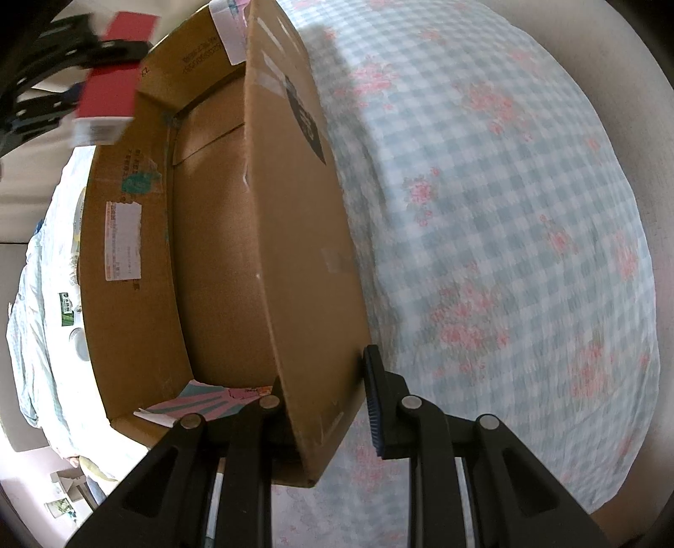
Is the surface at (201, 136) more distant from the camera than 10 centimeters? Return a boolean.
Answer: True
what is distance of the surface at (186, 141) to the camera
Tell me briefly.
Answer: 19 centimeters from the camera.
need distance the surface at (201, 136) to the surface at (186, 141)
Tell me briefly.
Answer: That's roughly 2 centimeters.
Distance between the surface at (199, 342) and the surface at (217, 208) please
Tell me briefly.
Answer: Around 11 centimeters, point to point.
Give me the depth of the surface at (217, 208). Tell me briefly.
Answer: Its depth is about 18 centimeters.
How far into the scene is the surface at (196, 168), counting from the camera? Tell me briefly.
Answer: Its depth is about 18 centimeters.
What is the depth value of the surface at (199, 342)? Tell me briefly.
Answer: Roughly 18 centimeters from the viewpoint.
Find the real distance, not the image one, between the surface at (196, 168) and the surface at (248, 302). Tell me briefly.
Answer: Just about 13 centimeters.
